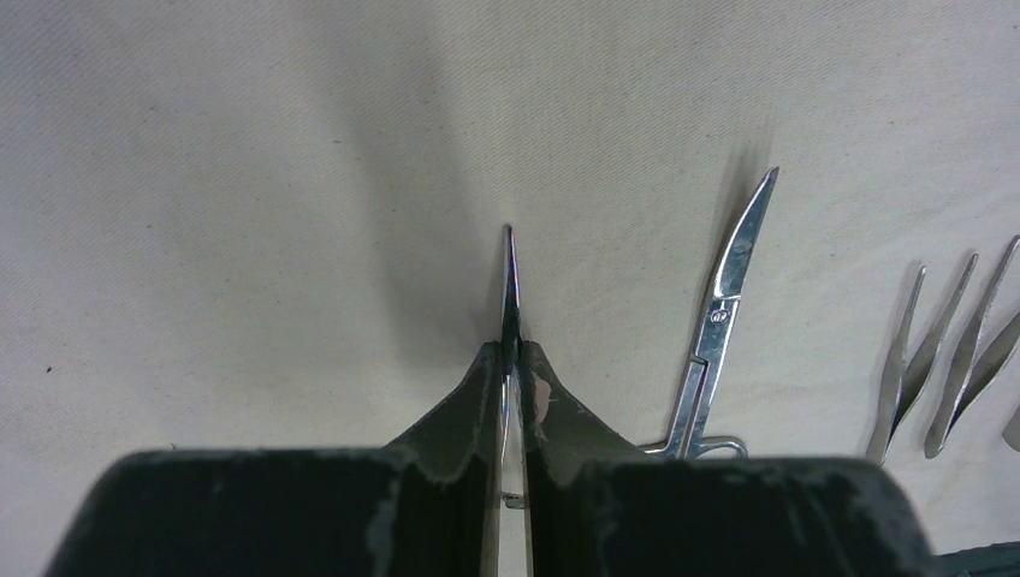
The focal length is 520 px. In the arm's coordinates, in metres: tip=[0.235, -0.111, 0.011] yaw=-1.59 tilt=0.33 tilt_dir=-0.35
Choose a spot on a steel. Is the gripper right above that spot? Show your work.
Steel: at (972, 373)
Where the gripper would land: (510, 348)
Offset right in the image ≈ 0.165 m
Offset up in the image ≈ -0.029 m
Image right, in the arm's axes = (cos(yaw), sin(yaw)) = (cos(-1.59), sin(-1.59)) = (-0.019, -1.000)
Image up, in the arm's axes = (-sin(yaw), cos(yaw)) = (1.000, -0.019)
Move = offset right * image right + offset up * image up = 0.165 * (-0.019, -1.000) + (-0.029) * (1.000, -0.019) = (-0.032, -0.164) m
New position = tip + move = (0.235, -0.111) + (-0.032, -0.164) = (0.203, -0.275) m
Distance to move = sqrt((-0.032)^2 + (-0.164)^2) = 0.167 m
Lined up (within 0.02 m)? 0.167 >= 0.02, so no
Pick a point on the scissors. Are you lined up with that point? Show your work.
Scissors: at (685, 445)
Where the gripper would land: (510, 348)
Offset right in the image ≈ 0.063 m
Offset up in the image ≈ -0.053 m
Image right, in the arm's axes = (cos(yaw), sin(yaw)) = (cos(-1.59), sin(-1.59)) = (-0.019, -1.000)
Image up, in the arm's axes = (-sin(yaw), cos(yaw)) = (1.000, -0.019)
Move = offset right * image right + offset up * image up = 0.063 * (-0.019, -1.000) + (-0.053) * (1.000, -0.019) = (-0.054, -0.062) m
New position = tip + move = (0.235, -0.111) + (-0.054, -0.062) = (0.181, -0.173) m
Distance to move = sqrt((-0.054)^2 + (-0.062)^2) = 0.082 m
Lined up (within 0.02 m)? 0.082 >= 0.02, so no
